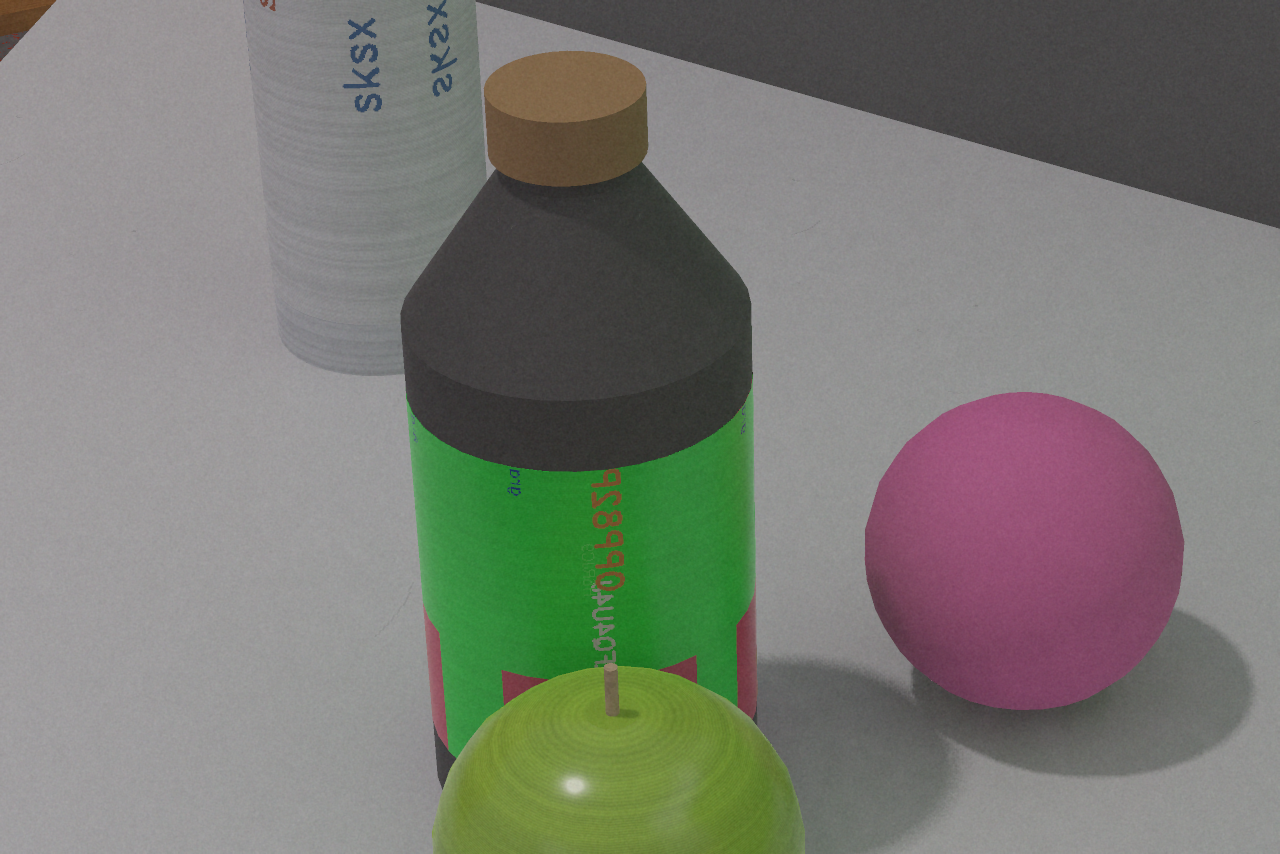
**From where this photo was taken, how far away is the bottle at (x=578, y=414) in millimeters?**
586 mm.

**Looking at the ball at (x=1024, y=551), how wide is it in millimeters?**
65 mm.

